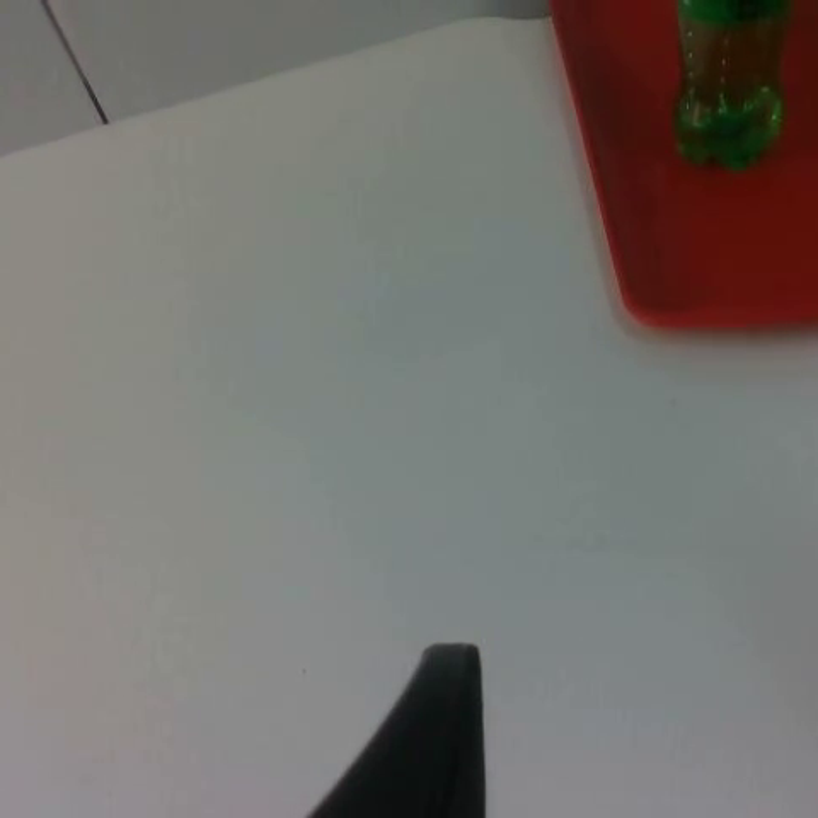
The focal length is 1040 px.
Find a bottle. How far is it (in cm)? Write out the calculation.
Location: (730, 109)
Opposite edges: (683, 81), (778, 84)
Apparent span = sqrt((778 - 683)^2 + (84 - 81)^2) = 95 px
True span ≈ 5.3 cm
Distance = focal length * true span / apparent span = 1040 * 5.3 / 95 = 58.0 cm
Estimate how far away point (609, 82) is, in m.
0.68
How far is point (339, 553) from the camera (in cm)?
48.3
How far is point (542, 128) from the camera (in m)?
0.66
